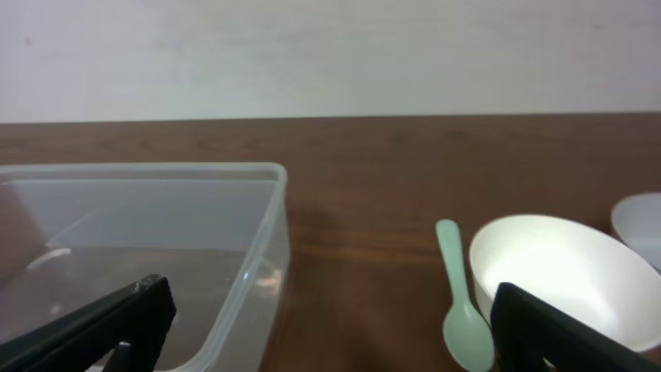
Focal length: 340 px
Quick one: how much further out is pixel <367, 288> than pixel <539, 347> (millimeters)? Reply in plain English.
Along the optical axis, pixel <367, 288> is offset behind pixel <539, 347> by 218 mm.

In this image, is pixel <97, 313> over 120 mm away from the camera?
no

Tell me the distance from the viewpoint to pixel <79, 117>. Measure in millimeters. Reply in plain English.
From the look of it, pixel <79, 117> is 691 mm from the camera.

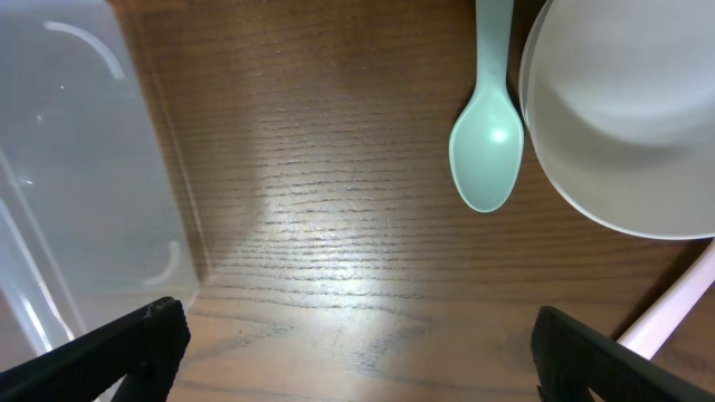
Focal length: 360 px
Quick one: how much further out is pixel <251, 382> than pixel <484, 154> (millimeters)? Reply in plain English.
Along the optical axis, pixel <251, 382> is offset behind pixel <484, 154> by 83 mm.

In this image, is pixel <167, 38> over 340 mm away from the camera?
no

Tell me the distance from the viewpoint to pixel <169, 29>. Measure in millimeters. Reply in plain English.
From the look of it, pixel <169, 29> is 166 mm from the camera.

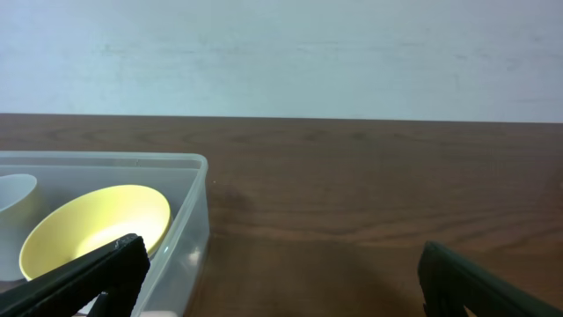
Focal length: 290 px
Quick one: how much further out is pixel <493, 39> than pixel <39, 196> (millimeters)? Reply in plain English.
Along the optical axis, pixel <493, 39> is offset behind pixel <39, 196> by 217 mm.

In this image, is pixel <46, 157> over 500 mm away from the camera?
no

Tell me the distance from the viewpoint to pixel <231, 220>. Measure in millimeters. Reply in plain English.
From the look of it, pixel <231, 220> is 353 mm from the camera.

